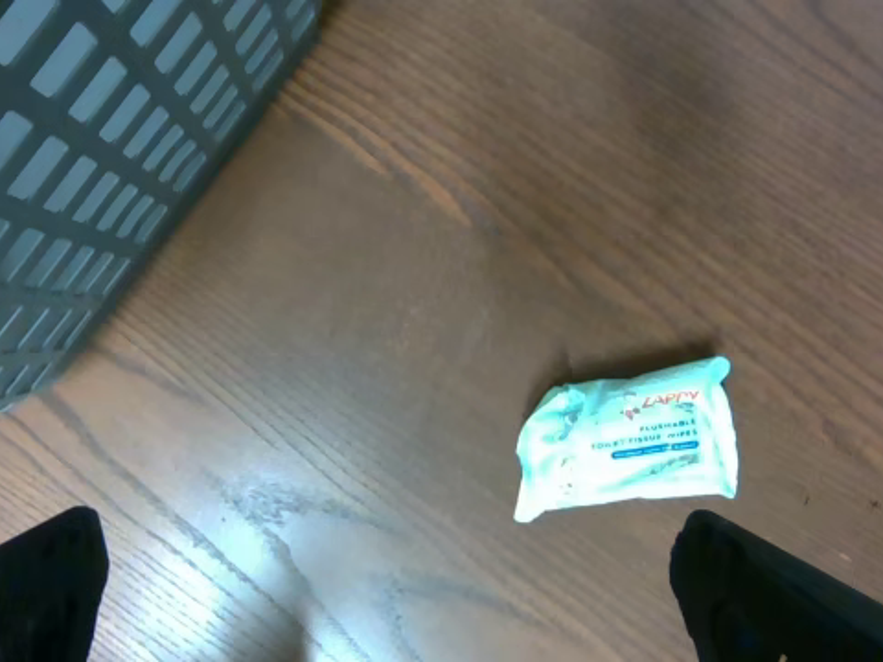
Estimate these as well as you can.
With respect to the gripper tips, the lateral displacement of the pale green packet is 131 mm right.
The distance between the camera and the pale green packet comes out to 325 mm.
